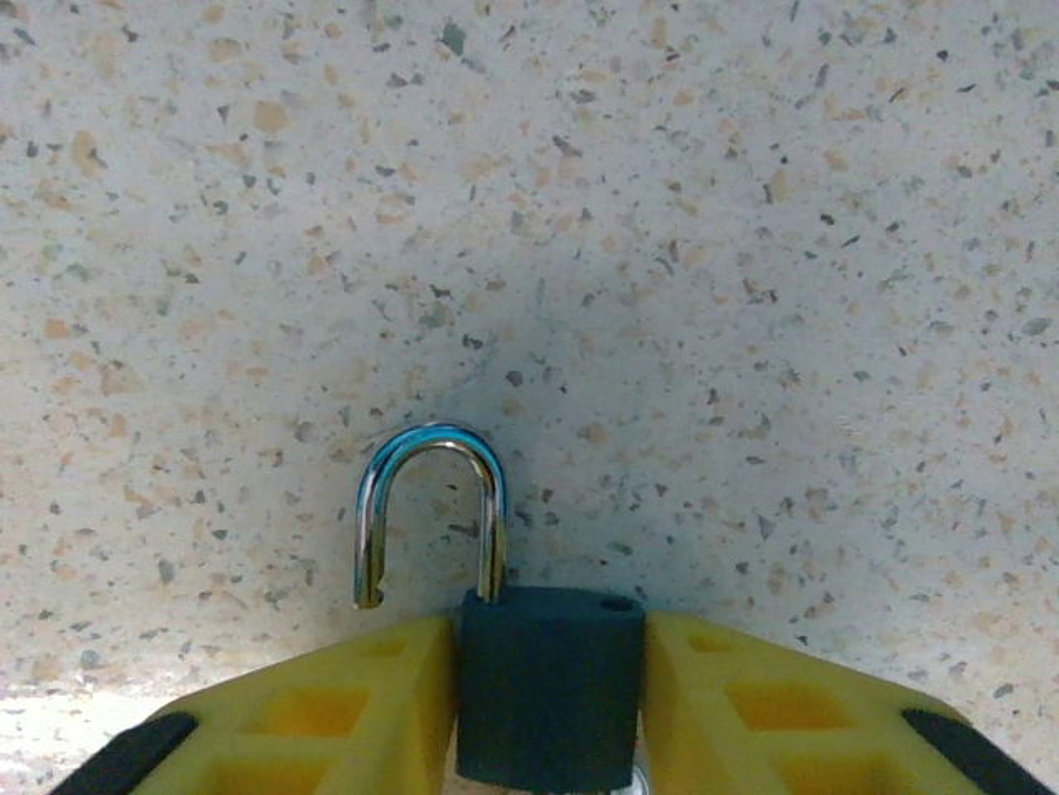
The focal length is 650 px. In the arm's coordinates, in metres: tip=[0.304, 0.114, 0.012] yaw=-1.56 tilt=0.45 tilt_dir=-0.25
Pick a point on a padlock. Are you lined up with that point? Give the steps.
Padlock: at (546, 688)
Going straight down, the gripper lands at: (541, 645)
Offset right in the picture ≈ 0.000 m
Offset up in the picture ≈ -0.002 m
Picture right, in the arm's axes = (cos(yaw), sin(yaw)) = (cos(-1.56), sin(-1.56)) = (0.011, -1.000)
Picture up, in the arm's axes = (-sin(yaw), cos(yaw)) = (1.000, 0.011)
Move = offset right × picture right + offset up × picture up = 0.000 × (0.011, -1.000) + (-0.002) × (1.000, 0.011) = (-0.002, 0.000) m
Target = tip + move = (0.304, 0.114) + (-0.002, 0.000) = (0.302, 0.114) m
Distance to move = √((-0.002)² + 0.000²) = 0.002 m
Lined up (within 0.02 m)? 0.002 < 0.02, so yes
